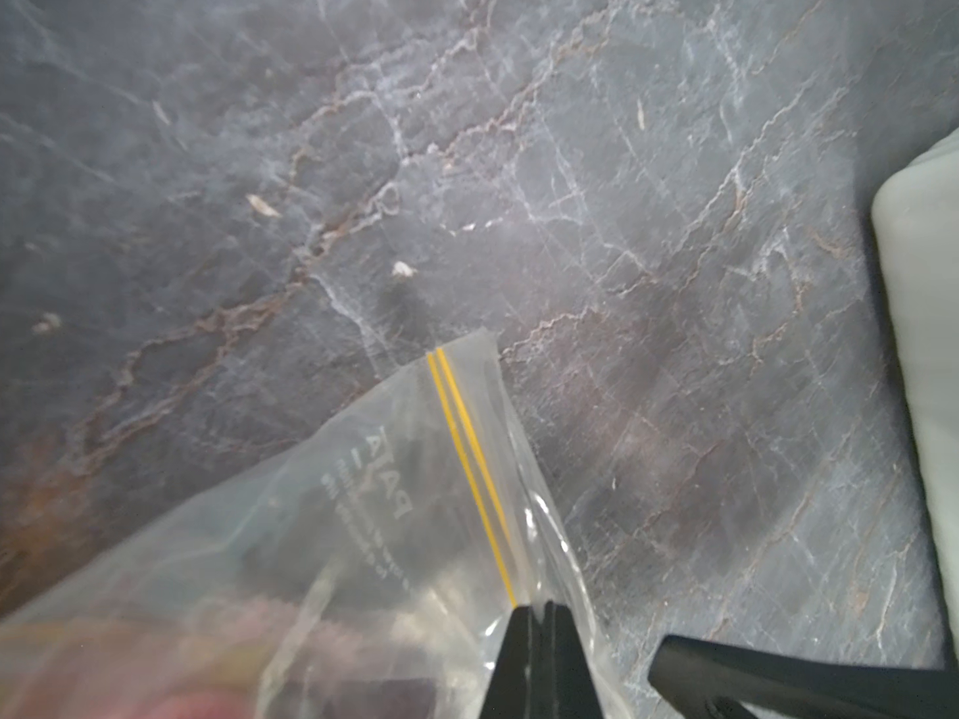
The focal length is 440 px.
Query: Are my fingertips within 0.09 meters of the emptied ziploc bag near (300, 557)?
Result: Yes
